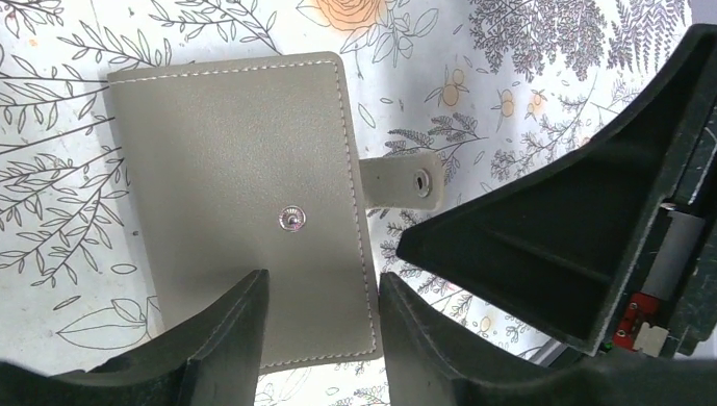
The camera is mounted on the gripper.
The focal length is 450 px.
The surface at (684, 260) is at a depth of 14.1 cm.
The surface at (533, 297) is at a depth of 16.2 cm.
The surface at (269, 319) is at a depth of 14.7 cm.
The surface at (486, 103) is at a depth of 24.8 cm.
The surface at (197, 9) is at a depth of 15.1 cm.
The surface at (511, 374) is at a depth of 6.8 cm.
